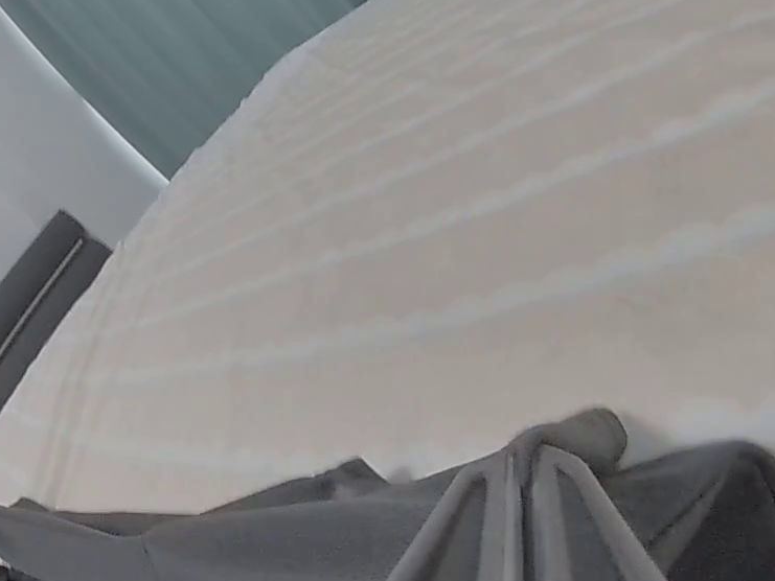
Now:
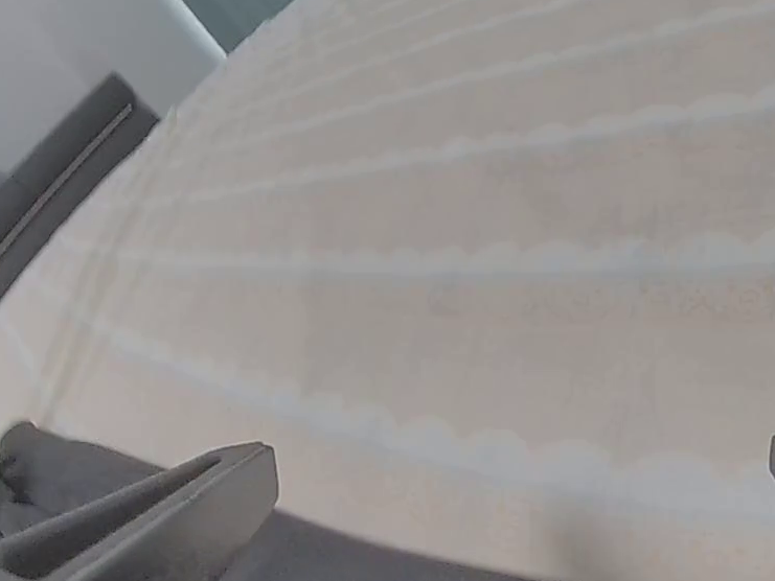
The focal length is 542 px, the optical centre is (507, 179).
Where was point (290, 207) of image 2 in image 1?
[217, 319]
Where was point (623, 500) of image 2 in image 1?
[399, 475]
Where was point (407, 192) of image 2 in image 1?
[295, 297]
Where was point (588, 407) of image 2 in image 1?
[385, 423]
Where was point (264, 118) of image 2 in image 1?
[197, 246]
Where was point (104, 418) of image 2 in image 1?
[90, 505]
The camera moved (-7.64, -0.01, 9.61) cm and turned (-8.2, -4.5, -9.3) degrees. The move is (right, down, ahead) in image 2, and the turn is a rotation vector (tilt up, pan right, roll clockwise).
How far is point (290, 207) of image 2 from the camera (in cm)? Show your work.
Match in image 1: (217, 319)
Lens distortion: too large to triangulate
Depth ≈ 36.1 cm
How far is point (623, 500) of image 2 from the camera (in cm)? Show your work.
Match in image 1: (399, 475)
Lens distortion: too large to triangulate
Depth ≈ 13.1 cm
